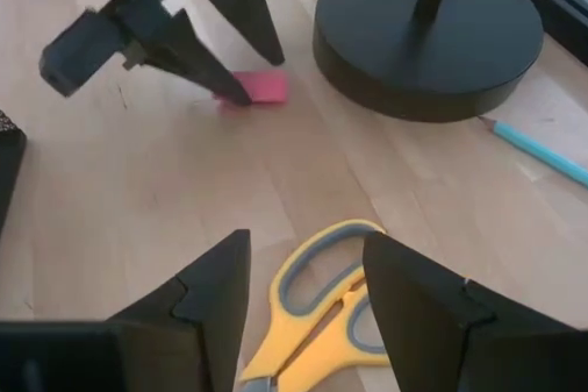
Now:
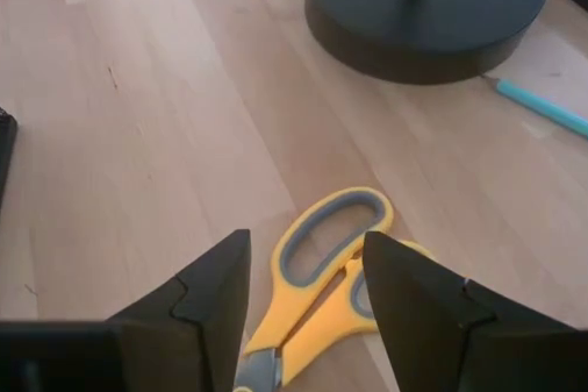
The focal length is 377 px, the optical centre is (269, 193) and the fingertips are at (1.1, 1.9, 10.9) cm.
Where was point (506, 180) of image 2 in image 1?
[500, 220]
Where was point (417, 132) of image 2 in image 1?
[416, 167]
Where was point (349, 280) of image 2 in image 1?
[346, 312]
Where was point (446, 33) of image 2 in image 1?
[447, 74]
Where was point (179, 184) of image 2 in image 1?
[183, 206]
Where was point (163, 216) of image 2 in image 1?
[165, 237]
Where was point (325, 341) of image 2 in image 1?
[321, 372]
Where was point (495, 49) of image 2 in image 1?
[493, 92]
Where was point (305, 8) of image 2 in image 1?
[313, 45]
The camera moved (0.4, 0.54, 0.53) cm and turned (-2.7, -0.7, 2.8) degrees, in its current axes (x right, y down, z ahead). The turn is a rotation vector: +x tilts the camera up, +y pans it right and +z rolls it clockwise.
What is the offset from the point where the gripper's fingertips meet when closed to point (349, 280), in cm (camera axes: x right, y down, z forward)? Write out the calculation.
Match in image 1: (346, 312)
Lens distortion: small
Corrected for the turn = (346, 312) rotated by (2.7, 0.7, -2.8) degrees = (355, 289)
Parallax in y = 289 - 280 = 9 px, too small to triangulate
Estimated depth ~ 17.0 cm
Right of the camera = (x - centre x) * depth / focal length = (349 - 269) * 17.0 / 377 = 3.6 cm
Down from the camera = (y - centre y) * depth / focal length = (280 - 193) * 17.0 / 377 = 3.9 cm
From the fingertips = (right, down, depth) - fingertips = (3.6, 3.9, 17.0) - (1.1, 1.9, 10.9) = (2.5, 2.0, 6.1) cm
If I closed now, would that point be between the fingertips? no
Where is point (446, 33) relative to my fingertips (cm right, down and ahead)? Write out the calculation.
Match in image 1: (447, 74)
Lens distortion: small, but the parallax is too slight for a reliable depth
Estimated depth ~ 22.0 cm
Right of the camera ~ 10.4 cm
Down from the camera ~ -9.5 cm
From the fingertips = (right, down, depth) - fingertips = (10.4, -9.5, 22.0) - (1.1, 1.9, 10.9) = (9.3, -11.4, 11.1) cm
If I closed now, would that point be between the fingertips? no
